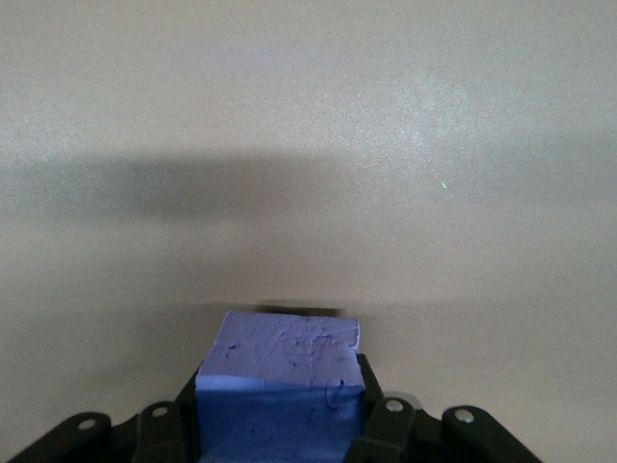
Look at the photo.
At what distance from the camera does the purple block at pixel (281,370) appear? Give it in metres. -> Its depth is about 0.124 metres.
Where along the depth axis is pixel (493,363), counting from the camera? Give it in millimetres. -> The camera is 197 millimetres from pixel (493,363).
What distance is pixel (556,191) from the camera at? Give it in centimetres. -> Somewhere near 18.0 centimetres.
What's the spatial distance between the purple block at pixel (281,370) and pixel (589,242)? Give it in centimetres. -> Best guess: 16.6 centimetres.
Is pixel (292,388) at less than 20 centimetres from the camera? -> yes
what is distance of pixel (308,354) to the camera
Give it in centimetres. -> The depth is 13.5 centimetres.
